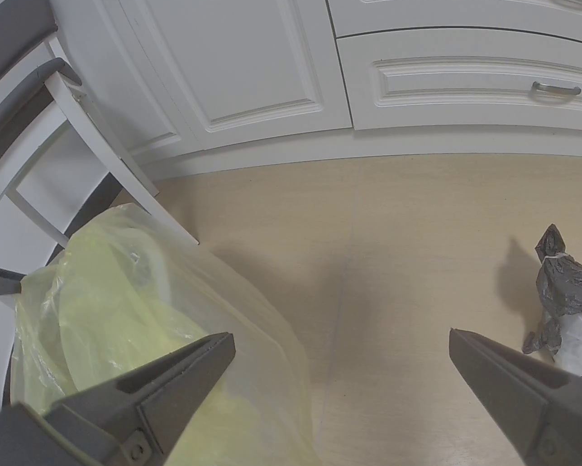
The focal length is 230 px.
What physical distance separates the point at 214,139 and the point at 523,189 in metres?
0.70

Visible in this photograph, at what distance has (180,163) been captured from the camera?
0.69 metres

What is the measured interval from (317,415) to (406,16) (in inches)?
22.43

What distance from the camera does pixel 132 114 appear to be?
1.824 feet

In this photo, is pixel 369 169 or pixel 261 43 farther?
pixel 369 169

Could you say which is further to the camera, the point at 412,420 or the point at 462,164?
the point at 462,164

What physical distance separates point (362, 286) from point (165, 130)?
2.060 ft

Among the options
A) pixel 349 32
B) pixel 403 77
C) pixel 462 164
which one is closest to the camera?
pixel 349 32

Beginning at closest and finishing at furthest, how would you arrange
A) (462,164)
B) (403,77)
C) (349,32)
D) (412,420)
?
(412,420), (349,32), (403,77), (462,164)

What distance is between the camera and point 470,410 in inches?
7.24

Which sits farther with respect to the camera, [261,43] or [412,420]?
[261,43]

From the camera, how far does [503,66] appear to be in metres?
0.23

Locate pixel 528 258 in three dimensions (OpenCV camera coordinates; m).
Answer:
(0.354, 0.046, 0.242)

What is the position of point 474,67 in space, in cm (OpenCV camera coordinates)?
(28.8, -27.2, 25.1)

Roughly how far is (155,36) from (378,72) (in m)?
0.46

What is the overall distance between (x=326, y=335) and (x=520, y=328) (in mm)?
268

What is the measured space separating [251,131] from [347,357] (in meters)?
0.49

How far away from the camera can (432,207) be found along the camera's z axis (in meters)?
0.36

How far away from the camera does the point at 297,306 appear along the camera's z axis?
355 mm

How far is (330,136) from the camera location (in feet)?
1.58

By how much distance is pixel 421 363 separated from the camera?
242 mm

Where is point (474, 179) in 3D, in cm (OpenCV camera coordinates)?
(35.2, -10.3, 35.9)

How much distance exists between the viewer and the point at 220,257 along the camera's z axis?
475 mm
